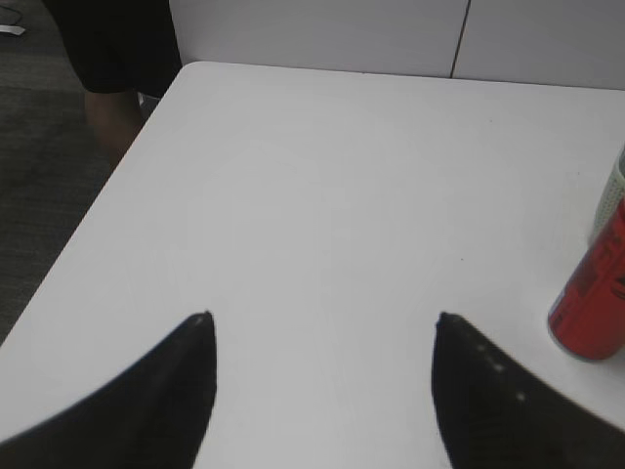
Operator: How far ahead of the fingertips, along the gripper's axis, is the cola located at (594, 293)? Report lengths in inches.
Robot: Roughly 7.7 in.
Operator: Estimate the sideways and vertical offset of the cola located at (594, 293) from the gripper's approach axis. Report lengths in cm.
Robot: Right: 19.0 cm, then down: 9.2 cm.
